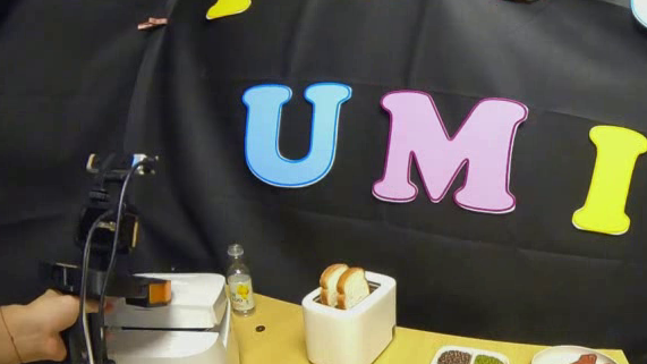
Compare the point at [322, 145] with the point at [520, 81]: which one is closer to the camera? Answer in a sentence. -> Depth-wise, of the point at [322, 145] and the point at [520, 81], the nearer is the point at [520, 81].
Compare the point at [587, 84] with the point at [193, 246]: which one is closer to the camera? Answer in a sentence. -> Depth-wise, of the point at [587, 84] and the point at [193, 246], the nearer is the point at [587, 84].
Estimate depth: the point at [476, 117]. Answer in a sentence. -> The camera depth at the point at [476, 117] is 0.79 metres.
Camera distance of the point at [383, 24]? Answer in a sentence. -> Seen from the camera, the point at [383, 24] lies at a depth of 0.89 metres.
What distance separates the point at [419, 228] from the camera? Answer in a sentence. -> The point at [419, 228] lies at roughly 0.86 metres from the camera.
